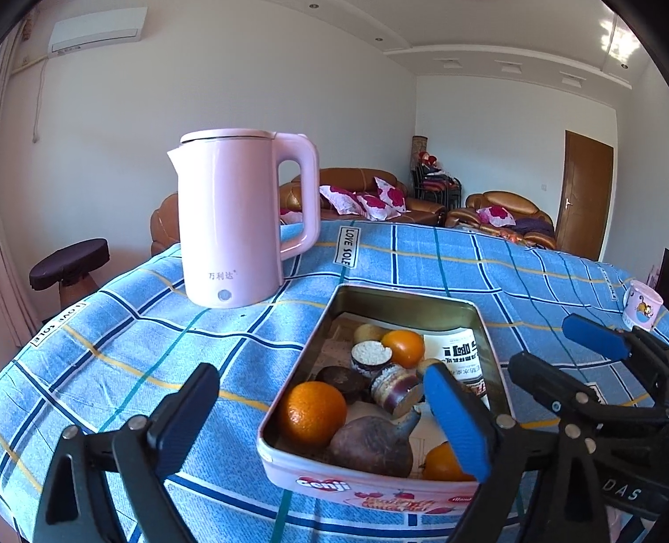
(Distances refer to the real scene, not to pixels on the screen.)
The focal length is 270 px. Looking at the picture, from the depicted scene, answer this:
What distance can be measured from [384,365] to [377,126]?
152.82 inches

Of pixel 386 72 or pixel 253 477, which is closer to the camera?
pixel 253 477

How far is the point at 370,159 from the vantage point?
3456mm

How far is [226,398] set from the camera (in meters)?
0.175

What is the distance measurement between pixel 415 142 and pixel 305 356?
15.809ft

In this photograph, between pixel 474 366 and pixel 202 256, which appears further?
pixel 202 256

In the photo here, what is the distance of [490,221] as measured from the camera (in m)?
2.939

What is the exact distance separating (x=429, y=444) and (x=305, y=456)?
3.51 inches

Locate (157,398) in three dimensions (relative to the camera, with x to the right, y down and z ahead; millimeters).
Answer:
(-146, 103, 169)

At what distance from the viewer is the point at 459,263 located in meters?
0.424

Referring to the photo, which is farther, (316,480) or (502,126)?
(502,126)

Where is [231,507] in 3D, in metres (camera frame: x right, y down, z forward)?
(-0.057, 0.132, 0.100)

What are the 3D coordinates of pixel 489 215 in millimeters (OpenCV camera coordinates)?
(1970, -740, 2983)

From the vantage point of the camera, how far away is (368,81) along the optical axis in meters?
3.024

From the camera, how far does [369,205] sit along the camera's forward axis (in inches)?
100.91

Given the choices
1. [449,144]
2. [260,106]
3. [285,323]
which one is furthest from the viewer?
[449,144]

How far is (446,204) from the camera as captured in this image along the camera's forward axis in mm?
3635

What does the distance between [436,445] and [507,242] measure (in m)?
0.450

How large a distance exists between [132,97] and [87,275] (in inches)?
53.00

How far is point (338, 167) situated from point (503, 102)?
9.961 feet

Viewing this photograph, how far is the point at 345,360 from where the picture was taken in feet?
0.773

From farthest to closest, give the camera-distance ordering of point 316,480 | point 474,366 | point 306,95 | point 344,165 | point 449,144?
1. point 449,144
2. point 344,165
3. point 306,95
4. point 474,366
5. point 316,480

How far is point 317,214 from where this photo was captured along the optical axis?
356 millimetres
